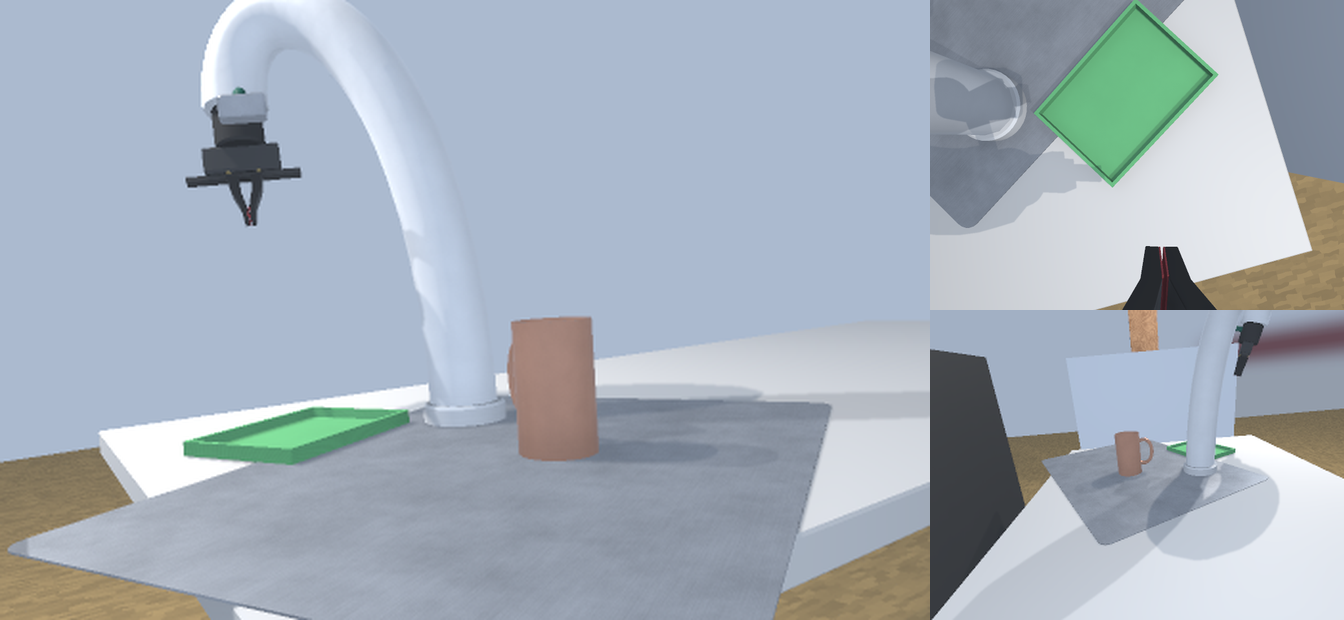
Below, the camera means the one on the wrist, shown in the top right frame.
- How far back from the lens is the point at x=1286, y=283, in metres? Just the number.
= 1.027
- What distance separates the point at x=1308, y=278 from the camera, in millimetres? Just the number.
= 1021
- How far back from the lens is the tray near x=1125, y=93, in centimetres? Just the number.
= 33.1
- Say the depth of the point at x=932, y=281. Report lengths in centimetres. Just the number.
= 36.3
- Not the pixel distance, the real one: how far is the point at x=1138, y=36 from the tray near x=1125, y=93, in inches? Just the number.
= 2.8
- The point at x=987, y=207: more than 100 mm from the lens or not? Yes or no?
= yes
